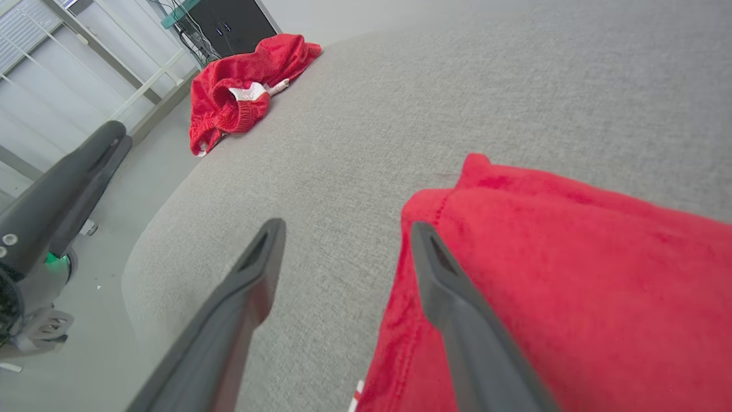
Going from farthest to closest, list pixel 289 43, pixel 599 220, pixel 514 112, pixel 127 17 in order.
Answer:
pixel 127 17 → pixel 289 43 → pixel 514 112 → pixel 599 220

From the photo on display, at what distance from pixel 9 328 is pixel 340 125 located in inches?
10.14

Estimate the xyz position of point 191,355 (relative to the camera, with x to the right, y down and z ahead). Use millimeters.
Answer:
(-33, 28, 58)

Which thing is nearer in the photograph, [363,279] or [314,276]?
[363,279]

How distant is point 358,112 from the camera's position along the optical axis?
0.990ft

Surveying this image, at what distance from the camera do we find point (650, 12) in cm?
21.3

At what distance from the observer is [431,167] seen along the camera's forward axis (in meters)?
0.209

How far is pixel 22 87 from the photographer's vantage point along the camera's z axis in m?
2.157

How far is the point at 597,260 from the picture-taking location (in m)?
0.096

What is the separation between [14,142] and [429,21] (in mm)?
3292

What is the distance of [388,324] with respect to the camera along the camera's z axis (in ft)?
0.428

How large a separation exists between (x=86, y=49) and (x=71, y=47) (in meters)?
0.096

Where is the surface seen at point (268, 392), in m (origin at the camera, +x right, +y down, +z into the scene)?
(-0.056, 0.108, 0.179)

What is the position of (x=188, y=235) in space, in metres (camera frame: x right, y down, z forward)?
(-0.193, 0.032, 0.339)

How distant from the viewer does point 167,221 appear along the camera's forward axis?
393 millimetres

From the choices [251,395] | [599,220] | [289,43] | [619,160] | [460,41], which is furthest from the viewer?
[289,43]

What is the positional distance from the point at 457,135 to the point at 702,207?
12.5cm

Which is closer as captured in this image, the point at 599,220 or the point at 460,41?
the point at 599,220

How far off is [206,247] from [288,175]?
107mm

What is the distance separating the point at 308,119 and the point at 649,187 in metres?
0.291

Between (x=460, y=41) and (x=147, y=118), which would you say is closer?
(x=460, y=41)

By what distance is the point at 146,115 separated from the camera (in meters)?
2.644

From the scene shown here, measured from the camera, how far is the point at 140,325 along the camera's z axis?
11.78 inches
